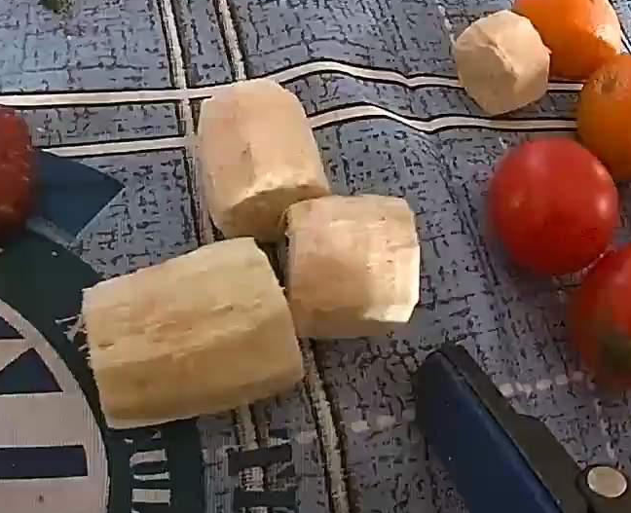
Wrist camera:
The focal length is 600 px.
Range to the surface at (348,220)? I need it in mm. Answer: Roughly 111 millimetres
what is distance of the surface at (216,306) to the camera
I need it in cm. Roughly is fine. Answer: Roughly 10 centimetres
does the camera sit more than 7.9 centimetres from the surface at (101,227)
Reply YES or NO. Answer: YES
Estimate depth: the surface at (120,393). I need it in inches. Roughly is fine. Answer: Roughly 4 inches
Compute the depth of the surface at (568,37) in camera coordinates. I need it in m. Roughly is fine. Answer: Roughly 0.16 metres
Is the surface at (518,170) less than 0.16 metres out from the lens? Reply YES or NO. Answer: YES
